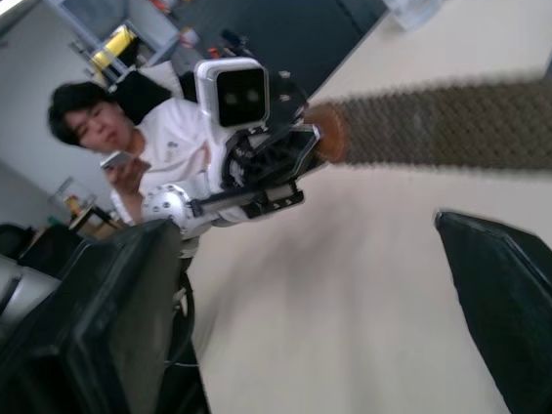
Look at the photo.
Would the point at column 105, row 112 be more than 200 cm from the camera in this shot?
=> No
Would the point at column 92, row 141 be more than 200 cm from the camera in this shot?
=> No
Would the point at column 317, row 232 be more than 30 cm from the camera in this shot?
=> Yes
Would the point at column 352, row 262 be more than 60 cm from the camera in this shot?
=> No
